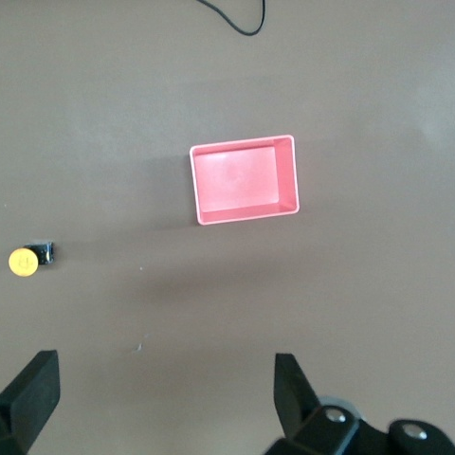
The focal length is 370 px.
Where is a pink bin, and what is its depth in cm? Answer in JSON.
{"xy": [244, 179], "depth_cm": 57.5}
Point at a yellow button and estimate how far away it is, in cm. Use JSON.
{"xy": [23, 260], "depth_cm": 49.4}
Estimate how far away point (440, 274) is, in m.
0.619
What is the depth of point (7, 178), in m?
0.556
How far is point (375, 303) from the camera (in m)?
0.619
